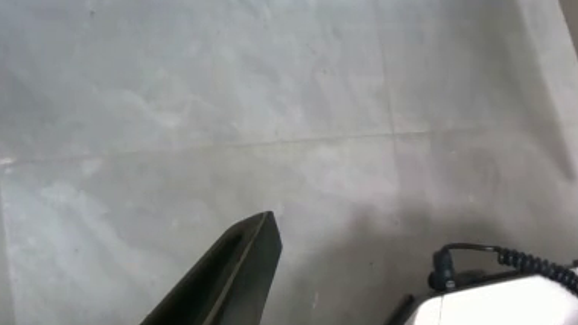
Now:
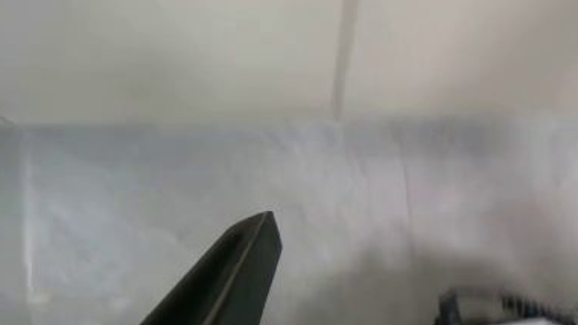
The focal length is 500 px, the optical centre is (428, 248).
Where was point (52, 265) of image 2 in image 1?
[17, 124]
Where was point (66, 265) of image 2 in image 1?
[31, 124]
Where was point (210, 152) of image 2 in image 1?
[172, 6]
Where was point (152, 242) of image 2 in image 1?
[120, 102]
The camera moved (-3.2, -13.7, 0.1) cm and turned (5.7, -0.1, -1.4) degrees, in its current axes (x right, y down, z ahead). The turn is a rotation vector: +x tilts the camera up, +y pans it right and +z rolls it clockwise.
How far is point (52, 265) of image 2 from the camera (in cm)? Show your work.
Match in image 1: (17, 124)
Lens distortion: small
Without the rotation = (17, 124) rotated by (-5.7, 0.1, 1.4) degrees = (29, 166)
Disparity in y = 166 − 265 = -99 px
Pixels from centre = 166 − 248 = -82 px
Depth = (focal length × move down − pixels from centre × move ahead) / disparity = (500 × (-13.7) − (-82) × 0.1) / (-99) = (-6850 − (-8.2)) / (-99) = -6841.8 / (-99) = 69.1 cm
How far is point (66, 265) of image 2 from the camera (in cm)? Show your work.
Match in image 1: (31, 124)
Lens distortion: small
Without the rotation = (31, 124) rotated by (-5.7, 0.1, 1.4) degrees = (43, 166)
Disparity in y = 166 − 265 = -99 px
Pixels from centre = 166 − 248 = -82 px
Depth = (focal length × move down − pixels from centre × move ahead) / disparity = (500 × (-13.7) − (-82) × 0.1) / (-99) = (-6850 − (-8.2)) / (-99) = -6841.8 / (-99) = 69.1 cm
